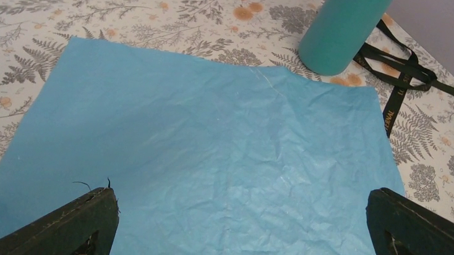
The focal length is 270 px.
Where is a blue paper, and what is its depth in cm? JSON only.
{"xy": [241, 151], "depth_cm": 37.9}
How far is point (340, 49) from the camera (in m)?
0.439
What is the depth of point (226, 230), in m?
0.320
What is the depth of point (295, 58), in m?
0.508
